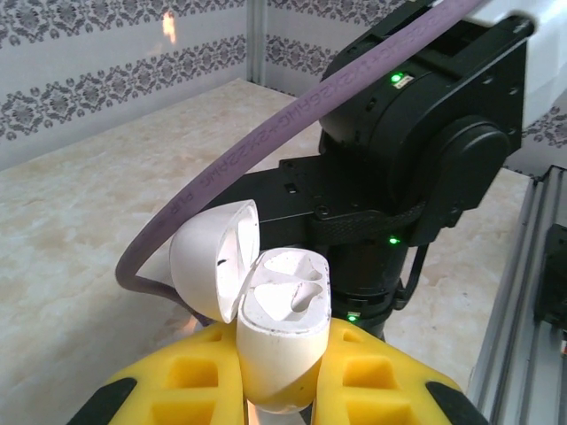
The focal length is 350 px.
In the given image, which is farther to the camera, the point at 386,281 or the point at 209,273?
the point at 386,281

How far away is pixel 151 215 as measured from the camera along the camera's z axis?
49.5 cm

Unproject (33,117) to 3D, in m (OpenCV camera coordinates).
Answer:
(-0.409, -0.164, 0.577)

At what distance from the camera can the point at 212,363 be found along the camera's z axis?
2.72 inches

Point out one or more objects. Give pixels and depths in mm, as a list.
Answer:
- lid (208,257): 71 mm
- white charging case (276,363): 69 mm

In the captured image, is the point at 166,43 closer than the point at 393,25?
No

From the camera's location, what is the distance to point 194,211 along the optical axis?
10.1cm

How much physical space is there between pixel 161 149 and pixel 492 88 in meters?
0.591

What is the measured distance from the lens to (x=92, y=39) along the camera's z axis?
603mm

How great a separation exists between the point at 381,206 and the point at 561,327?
1.270ft

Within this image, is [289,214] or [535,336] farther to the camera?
[535,336]

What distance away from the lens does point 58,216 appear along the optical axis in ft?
1.584

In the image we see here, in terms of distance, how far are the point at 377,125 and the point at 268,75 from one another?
0.899m

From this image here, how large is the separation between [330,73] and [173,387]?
14.4cm

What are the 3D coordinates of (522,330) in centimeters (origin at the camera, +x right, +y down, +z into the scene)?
(27.7, 13.0, 38.9)

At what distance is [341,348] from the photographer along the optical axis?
0.074 m

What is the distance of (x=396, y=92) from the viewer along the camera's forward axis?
5.33 inches

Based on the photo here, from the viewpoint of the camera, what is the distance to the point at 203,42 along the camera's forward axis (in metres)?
0.800
